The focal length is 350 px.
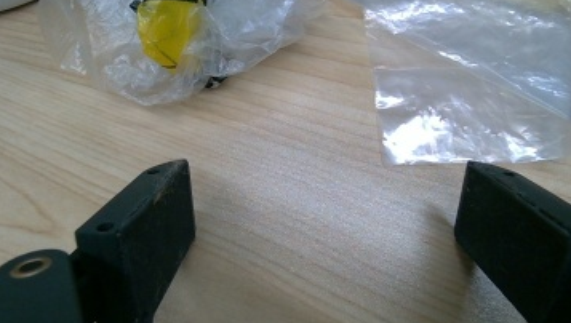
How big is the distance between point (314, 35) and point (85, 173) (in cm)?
9.7

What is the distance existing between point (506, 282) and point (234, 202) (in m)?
0.074

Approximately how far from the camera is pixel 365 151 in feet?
0.376

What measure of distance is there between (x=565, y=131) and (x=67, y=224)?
16.4 cm

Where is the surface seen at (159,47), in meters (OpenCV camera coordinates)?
(-0.038, -0.034, 0.107)

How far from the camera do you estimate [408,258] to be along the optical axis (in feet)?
0.321

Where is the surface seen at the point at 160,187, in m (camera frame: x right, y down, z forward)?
(-0.027, 0.006, 0.075)

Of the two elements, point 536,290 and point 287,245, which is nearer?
point 536,290

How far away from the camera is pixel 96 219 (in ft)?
0.207

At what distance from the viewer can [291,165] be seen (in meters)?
0.113

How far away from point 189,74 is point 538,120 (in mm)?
119

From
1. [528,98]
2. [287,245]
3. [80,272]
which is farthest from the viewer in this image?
[528,98]

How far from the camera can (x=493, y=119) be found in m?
0.118

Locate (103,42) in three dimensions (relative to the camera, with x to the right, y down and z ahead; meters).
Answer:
(-0.059, -0.038, 0.114)

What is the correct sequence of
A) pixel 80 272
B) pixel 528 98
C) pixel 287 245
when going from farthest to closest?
pixel 528 98 → pixel 287 245 → pixel 80 272

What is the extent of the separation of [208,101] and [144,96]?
0.070 feet

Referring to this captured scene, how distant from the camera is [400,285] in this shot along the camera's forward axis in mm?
95

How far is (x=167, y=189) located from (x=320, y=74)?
0.077m

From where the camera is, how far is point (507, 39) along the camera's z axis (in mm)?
137

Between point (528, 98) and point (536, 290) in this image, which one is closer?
point (536, 290)

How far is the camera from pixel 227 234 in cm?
10.2

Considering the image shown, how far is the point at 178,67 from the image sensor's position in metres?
0.112

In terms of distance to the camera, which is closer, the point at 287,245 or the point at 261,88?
the point at 287,245
